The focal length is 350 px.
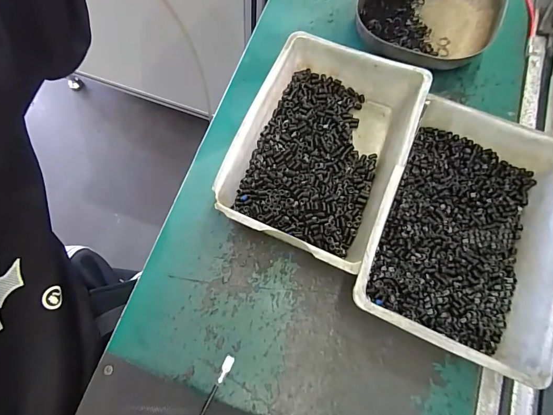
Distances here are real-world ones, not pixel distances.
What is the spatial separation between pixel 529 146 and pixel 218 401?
0.345 m

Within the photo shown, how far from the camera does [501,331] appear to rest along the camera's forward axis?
30.2 centimetres

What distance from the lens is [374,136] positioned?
0.373m

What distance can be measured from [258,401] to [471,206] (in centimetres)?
25.5

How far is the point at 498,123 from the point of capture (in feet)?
1.079

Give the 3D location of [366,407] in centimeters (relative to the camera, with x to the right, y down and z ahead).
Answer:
(7.1, 16.2, 29.5)

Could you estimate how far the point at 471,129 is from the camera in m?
0.343

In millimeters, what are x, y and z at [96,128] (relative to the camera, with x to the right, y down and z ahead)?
(-602, -263, 1132)

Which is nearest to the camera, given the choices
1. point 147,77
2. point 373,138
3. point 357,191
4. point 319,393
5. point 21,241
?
point 21,241

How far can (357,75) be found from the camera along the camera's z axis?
36.5 cm

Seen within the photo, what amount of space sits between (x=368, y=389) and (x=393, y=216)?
14.5cm

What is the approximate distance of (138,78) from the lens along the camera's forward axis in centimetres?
101.1

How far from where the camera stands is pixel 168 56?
0.906m

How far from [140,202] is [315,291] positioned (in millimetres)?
899

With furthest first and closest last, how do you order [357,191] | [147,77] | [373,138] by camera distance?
[147,77]
[373,138]
[357,191]

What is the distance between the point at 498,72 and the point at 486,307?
0.258 m

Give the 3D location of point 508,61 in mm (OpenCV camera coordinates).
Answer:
(251, -159, 413)

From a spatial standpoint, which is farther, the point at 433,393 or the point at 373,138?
the point at 373,138

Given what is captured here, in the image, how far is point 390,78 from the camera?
353 mm

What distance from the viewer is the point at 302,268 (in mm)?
328

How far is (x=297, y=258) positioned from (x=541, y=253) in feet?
0.641

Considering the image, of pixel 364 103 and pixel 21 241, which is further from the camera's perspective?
pixel 364 103
